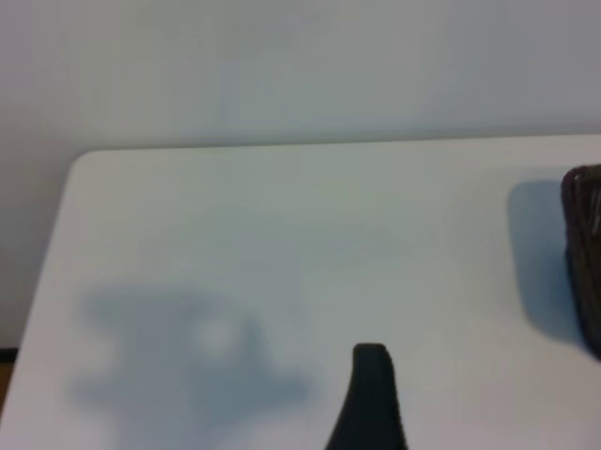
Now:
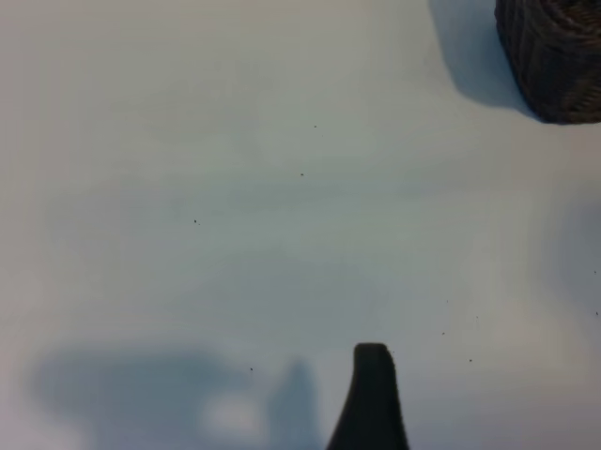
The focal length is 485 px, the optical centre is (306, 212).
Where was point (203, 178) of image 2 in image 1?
[288, 366]
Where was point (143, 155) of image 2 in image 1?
[244, 339]
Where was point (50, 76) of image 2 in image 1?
[179, 256]
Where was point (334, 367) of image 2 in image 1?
out of view
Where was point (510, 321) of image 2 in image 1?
out of view
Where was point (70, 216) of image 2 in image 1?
[190, 389]
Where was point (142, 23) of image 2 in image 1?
[249, 210]
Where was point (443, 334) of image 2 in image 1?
out of view
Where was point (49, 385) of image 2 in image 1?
out of view
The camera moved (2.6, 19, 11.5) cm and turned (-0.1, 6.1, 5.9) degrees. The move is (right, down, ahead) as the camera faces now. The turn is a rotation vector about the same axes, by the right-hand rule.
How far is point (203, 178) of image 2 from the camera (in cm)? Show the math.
In image 1: (288, 366)
Lens distortion: small
Corrected for the turn = (288, 366) rotated by (0.1, -6.1, -5.9) degrees = (252, 370)
Parallax in y = 370 − 178 = 192 px
Pixels from centre = 370 − 212 = 158 px
Depth = (focal length × move down − pixels from centre × move ahead) / parallax = (485 × 19 − 158 × 11.5) / 192 = (9215 − 1817) / 192 = 7398 / 192 = 38.5 cm
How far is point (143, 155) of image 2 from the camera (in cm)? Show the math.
In image 1: (244, 339)
Lens distortion: small
Corrected for the turn = (244, 339) rotated by (0.1, -6.1, -5.9) degrees = (204, 349)
Parallax in y = 349 − 155 = 194 px
Pixels from centre = 349 − 212 = 137 px
Depth = (focal length × move down − pixels from centre × move ahead) / parallax = (485 × 19 − 137 × 11.5) / 194 = (9215 − 1575.5) / 194 = 7639.5 / 194 = 39.4 cm
